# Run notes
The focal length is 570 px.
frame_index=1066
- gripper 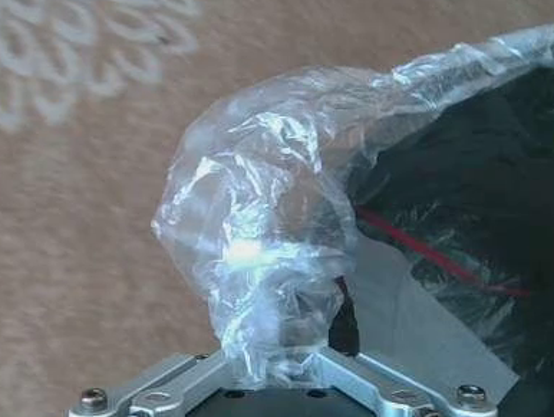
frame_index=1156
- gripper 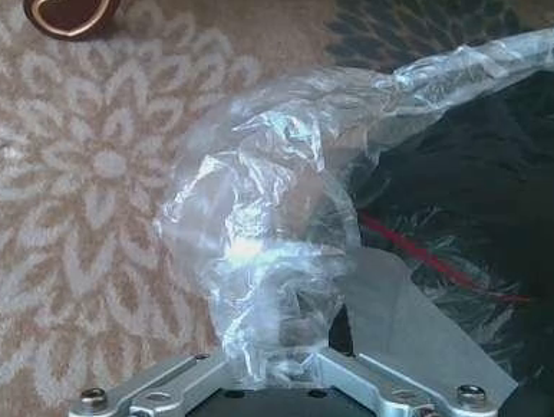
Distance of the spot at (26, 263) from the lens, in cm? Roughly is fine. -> About 46 cm from the camera.
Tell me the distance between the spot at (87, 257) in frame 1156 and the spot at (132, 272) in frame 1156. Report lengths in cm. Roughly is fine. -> They're about 4 cm apart.
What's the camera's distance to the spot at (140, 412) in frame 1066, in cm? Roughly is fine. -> It's 12 cm away.
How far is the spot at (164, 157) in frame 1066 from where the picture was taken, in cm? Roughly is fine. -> Maybe 50 cm.
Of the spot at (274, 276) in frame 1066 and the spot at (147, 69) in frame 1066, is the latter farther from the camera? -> yes
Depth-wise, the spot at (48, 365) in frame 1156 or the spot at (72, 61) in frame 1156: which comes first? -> The spot at (48, 365) in frame 1156, I think.
